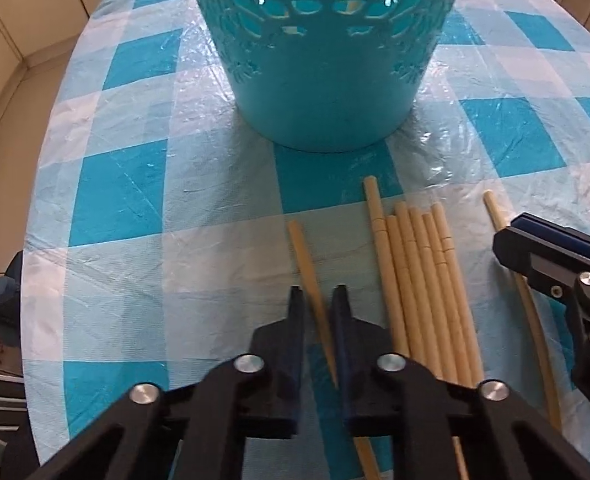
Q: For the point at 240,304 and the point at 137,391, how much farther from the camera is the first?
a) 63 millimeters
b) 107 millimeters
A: a)
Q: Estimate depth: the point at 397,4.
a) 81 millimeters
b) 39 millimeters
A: a)
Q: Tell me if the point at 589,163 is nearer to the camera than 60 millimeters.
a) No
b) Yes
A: a)
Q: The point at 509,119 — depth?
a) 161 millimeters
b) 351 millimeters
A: a)
